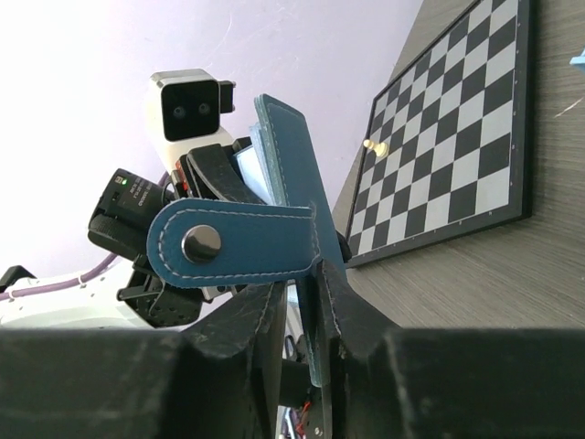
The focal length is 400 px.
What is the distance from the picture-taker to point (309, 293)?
128 millimetres

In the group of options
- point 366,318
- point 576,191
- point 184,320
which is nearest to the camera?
point 366,318

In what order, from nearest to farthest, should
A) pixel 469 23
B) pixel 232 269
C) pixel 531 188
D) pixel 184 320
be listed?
1. pixel 232 269
2. pixel 531 188
3. pixel 184 320
4. pixel 469 23

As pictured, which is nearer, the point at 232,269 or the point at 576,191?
the point at 232,269

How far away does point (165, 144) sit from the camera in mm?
282

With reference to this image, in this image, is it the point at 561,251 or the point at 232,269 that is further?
the point at 561,251

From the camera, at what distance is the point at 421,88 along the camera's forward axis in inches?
20.62

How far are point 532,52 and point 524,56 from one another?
0.01m

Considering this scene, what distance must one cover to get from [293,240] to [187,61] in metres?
0.68

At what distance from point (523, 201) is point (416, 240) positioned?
0.13m

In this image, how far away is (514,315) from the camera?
29.5 cm

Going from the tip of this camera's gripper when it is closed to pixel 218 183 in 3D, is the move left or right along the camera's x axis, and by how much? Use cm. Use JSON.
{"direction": "left", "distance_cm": 4.9}

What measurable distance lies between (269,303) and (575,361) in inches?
2.85

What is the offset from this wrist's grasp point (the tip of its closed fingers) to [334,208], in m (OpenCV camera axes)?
(0.077, -0.039, 0.601)

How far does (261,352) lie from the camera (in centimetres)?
7.1

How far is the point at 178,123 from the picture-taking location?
278mm

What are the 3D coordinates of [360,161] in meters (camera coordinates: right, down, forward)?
(0.111, -0.094, 0.638)

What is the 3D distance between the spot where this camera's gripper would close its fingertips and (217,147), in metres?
0.14

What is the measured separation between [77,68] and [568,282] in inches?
29.95

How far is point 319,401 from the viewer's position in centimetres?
51.8

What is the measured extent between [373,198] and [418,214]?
12.5 centimetres

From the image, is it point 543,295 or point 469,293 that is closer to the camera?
point 543,295

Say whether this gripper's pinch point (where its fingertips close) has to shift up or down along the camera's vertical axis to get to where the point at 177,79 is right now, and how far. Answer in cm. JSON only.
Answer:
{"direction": "up", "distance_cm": 11.1}

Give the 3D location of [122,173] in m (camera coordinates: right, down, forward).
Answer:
(-0.135, -0.037, 0.319)

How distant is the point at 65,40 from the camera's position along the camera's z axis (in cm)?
67.1

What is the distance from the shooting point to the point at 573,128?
30.2 cm

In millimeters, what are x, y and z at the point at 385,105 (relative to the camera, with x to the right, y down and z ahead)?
(149, -183, 628)
